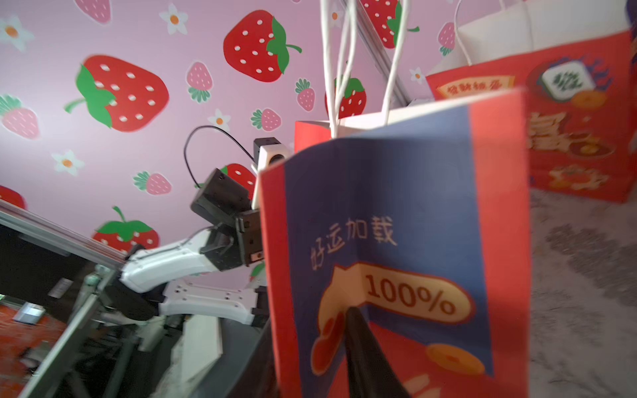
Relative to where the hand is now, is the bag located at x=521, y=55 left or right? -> Right.
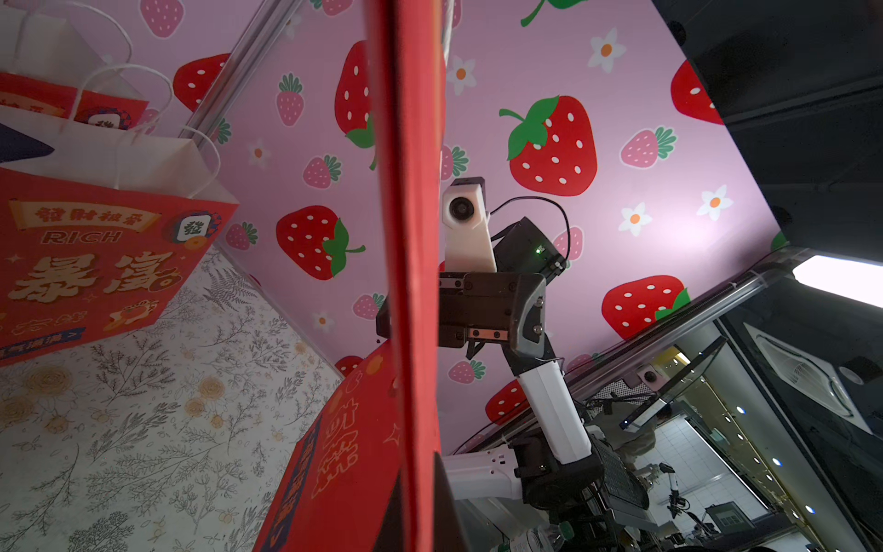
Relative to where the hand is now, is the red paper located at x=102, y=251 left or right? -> Left.
